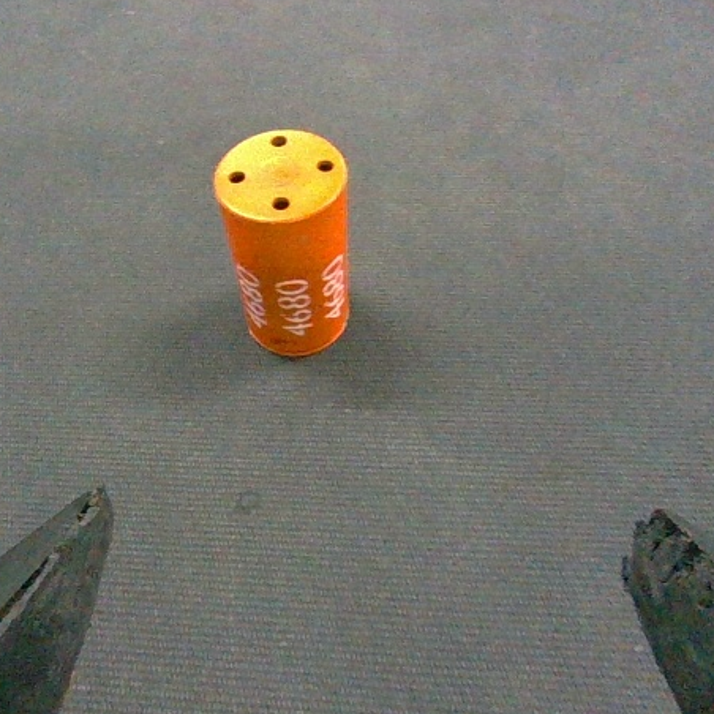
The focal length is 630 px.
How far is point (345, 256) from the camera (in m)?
0.23
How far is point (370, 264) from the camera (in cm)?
28.1
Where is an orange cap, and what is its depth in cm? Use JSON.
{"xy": [281, 182], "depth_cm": 20.3}
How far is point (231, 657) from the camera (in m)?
0.20
